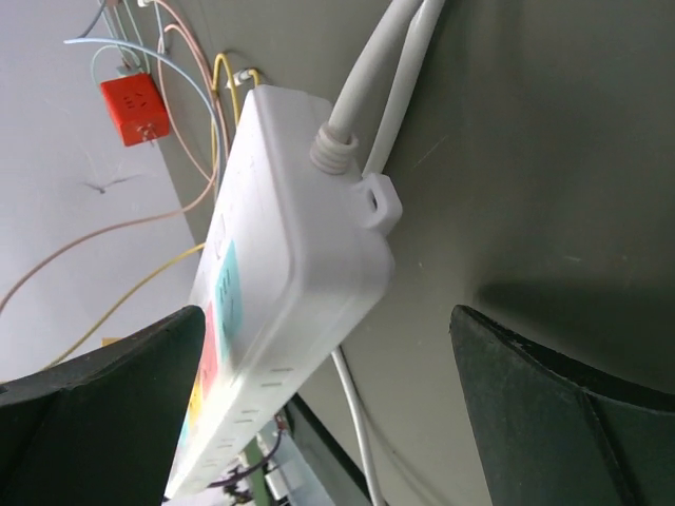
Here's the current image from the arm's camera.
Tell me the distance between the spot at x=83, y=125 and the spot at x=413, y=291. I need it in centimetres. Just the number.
72.3
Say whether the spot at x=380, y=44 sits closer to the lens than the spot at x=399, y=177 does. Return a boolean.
True
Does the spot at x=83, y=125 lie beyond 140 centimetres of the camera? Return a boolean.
False
